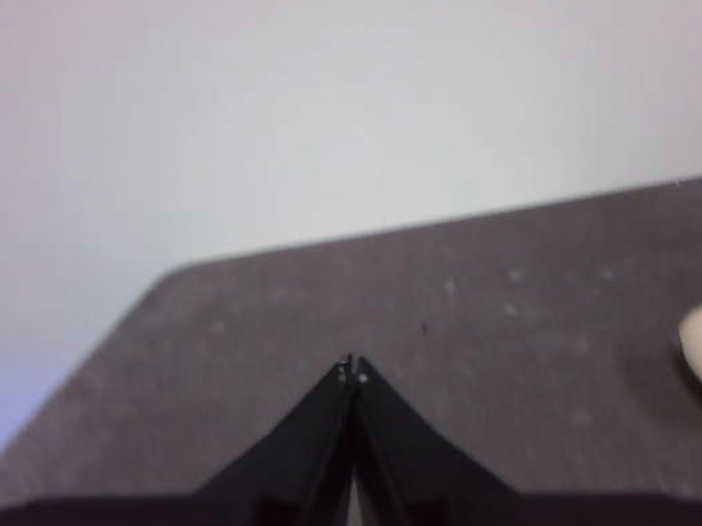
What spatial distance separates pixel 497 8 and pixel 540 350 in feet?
1.351

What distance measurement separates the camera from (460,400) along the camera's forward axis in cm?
43.0

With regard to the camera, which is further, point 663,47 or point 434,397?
point 663,47

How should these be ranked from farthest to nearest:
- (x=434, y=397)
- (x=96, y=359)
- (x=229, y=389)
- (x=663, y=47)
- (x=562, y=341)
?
1. (x=663, y=47)
2. (x=96, y=359)
3. (x=229, y=389)
4. (x=562, y=341)
5. (x=434, y=397)

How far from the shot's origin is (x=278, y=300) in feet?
2.127

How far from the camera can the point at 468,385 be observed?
1.456ft

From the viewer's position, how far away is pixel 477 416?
0.410m

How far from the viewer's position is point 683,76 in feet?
2.278

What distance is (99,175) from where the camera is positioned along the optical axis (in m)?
0.784

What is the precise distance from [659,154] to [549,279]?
0.282 m

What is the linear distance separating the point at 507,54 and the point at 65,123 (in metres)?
0.541

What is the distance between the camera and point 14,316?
871 mm

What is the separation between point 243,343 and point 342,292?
12.1 centimetres

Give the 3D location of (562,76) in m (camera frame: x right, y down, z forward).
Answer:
(0.243, -0.216, 0.703)

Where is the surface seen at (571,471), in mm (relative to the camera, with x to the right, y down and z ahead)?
(125, 118, 349)

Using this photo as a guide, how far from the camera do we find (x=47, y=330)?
87.6 cm

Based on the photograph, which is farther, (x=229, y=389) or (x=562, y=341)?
(x=229, y=389)

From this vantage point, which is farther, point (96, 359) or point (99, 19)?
point (99, 19)

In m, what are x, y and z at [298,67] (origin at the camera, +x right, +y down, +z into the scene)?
(-0.062, -0.231, 0.719)

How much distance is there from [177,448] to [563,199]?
544 mm

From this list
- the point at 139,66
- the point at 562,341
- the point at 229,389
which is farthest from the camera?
the point at 139,66

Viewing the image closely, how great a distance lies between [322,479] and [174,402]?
44.3 cm

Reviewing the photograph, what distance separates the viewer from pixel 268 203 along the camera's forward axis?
0.783 m
